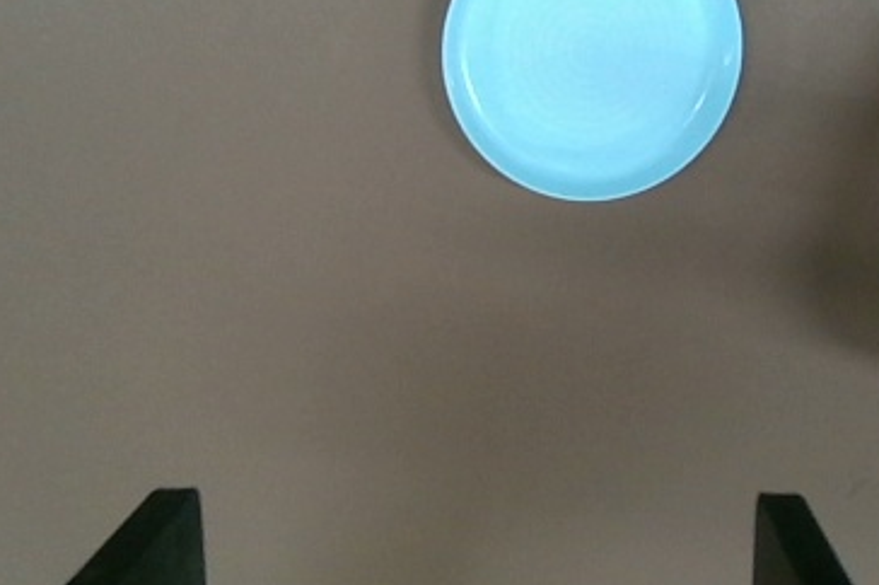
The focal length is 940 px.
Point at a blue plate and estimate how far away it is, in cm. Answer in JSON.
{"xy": [592, 47], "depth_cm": 58.8}
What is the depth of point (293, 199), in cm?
60.2
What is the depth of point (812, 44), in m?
0.611
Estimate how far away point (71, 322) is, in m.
0.608
